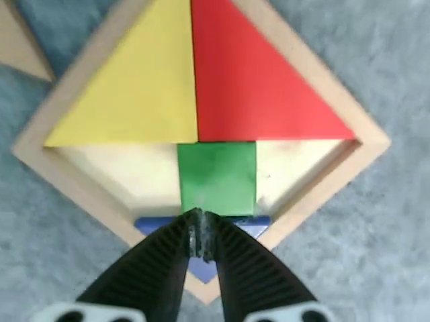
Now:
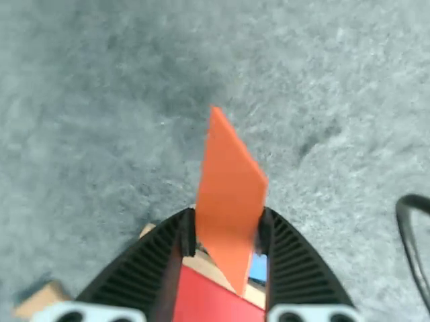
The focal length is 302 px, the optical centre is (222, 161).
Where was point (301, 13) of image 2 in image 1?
out of view
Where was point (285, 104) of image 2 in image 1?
out of view
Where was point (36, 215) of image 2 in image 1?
out of view
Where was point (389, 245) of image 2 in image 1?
out of view
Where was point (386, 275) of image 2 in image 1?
out of view
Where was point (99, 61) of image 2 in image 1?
out of view
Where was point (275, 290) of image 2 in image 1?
on the gripper
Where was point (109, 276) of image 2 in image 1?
on the gripper
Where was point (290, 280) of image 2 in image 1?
on the gripper
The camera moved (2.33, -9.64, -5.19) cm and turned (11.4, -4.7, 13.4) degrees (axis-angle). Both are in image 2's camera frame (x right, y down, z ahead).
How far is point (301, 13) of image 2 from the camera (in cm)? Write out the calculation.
Match in image 1: out of view, so can't triangulate
Depth by eye ≈ 17.1 cm
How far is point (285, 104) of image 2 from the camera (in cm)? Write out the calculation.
Match in image 1: out of view, so can't triangulate
Depth by eye ≈ 17.6 cm
